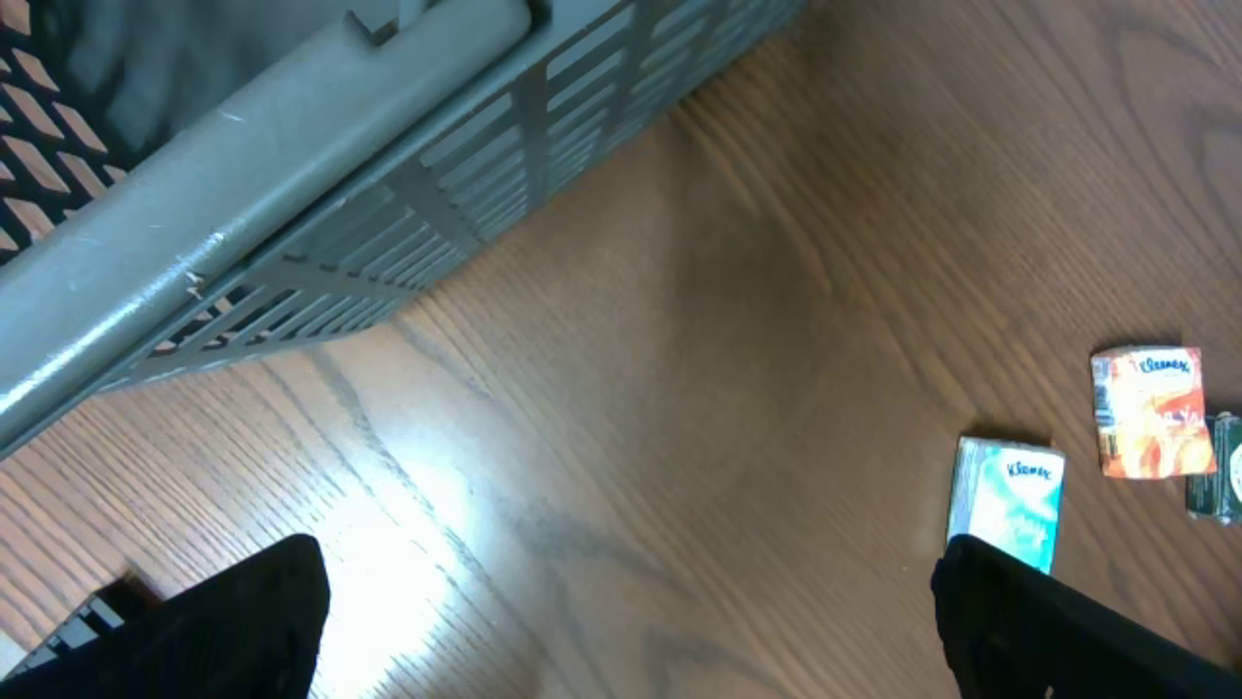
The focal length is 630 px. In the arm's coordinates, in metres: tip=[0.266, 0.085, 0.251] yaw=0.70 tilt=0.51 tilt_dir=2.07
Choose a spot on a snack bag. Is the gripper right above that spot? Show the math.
Snack bag: pixel (1149, 377)
Going straight down, the gripper lands at: (571, 431)
Offset right in the picture ≈ 0.326 m
Offset up in the picture ≈ 0.033 m
Picture right, in the arm's axes = (cos(yaw), sin(yaw)) = (cos(0.70), sin(0.70)) = (0.765, 0.644)
Picture up, in the arm's axes = (-sin(yaw), cos(yaw)) = (-0.644, 0.765)
Move = offset right × picture right + offset up × picture up = 0.326 × (0.765, 0.644) + 0.033 × (-0.644, 0.765) = (0.228, 0.235) m
Target = tip + move = (0.266, 0.085) + (0.228, 0.235) = (0.494, 0.320) m
Distance to move = √(0.228² + 0.235²) = 0.327 m
Lined up (within 0.02 m)? 0.327 ≥ 0.02, so no
